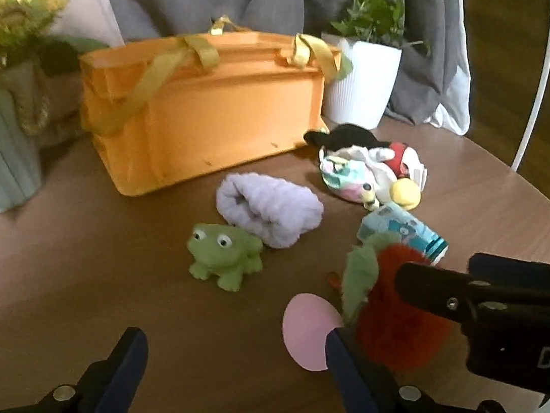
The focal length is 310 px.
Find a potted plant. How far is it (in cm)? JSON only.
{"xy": [361, 97], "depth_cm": 42.7}
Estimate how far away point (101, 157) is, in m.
0.361
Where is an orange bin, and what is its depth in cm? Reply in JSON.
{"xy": [170, 111], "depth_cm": 26.7}
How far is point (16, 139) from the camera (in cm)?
26.3
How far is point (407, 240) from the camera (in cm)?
22.9
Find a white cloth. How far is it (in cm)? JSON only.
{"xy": [275, 210], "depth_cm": 23.2}
